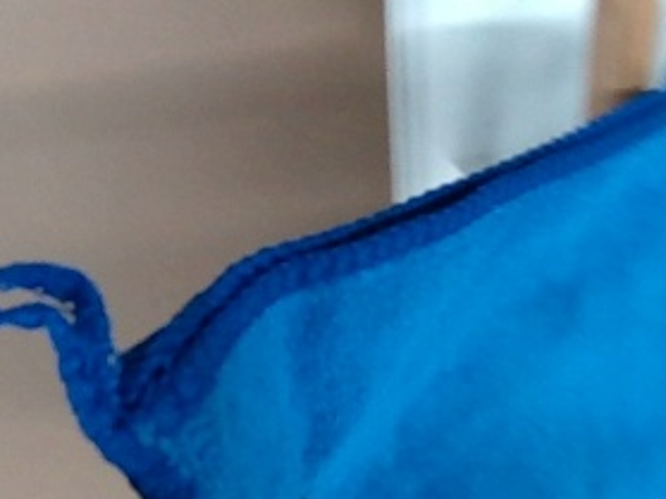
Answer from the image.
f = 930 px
Prompt: Tell me the distance from the camera to pixel (550, 380). Answer in m.
Response: Approx. 0.250 metres.

Prompt: Does pixel (330, 383) appear deeper in the image than pixel (490, 56)? Reply YES or NO.
Response: NO.

Prompt: What's the camera depth reading for pixel (99, 10) in m?
Response: Approx. 0.329 metres.

Prompt: Give me the depth of pixel (268, 75). Answer in m.
Response: Approx. 0.344 metres.

Prompt: Between pixel (337, 416) and pixel (213, 96), what's closest to the camera?
Response: Pixel (337, 416).

Prompt: How distant is pixel (330, 383) from pixel (490, 56) in m?
Response: Approx. 0.205 metres.

